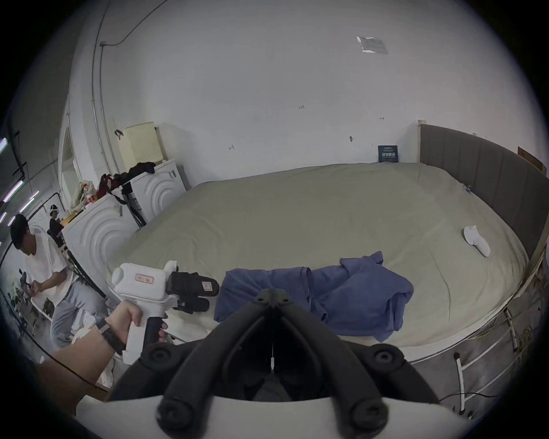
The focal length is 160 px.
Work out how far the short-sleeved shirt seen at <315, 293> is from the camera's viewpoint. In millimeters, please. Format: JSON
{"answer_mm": 300}
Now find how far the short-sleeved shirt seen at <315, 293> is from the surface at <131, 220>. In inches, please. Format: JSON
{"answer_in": 51.3}
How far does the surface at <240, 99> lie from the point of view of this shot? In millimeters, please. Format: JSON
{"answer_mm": 1067}
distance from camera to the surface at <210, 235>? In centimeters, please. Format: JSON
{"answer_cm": 62.1}
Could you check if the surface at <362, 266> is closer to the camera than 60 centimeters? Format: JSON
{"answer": true}
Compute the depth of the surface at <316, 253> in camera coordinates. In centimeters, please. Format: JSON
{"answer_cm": 43.2}
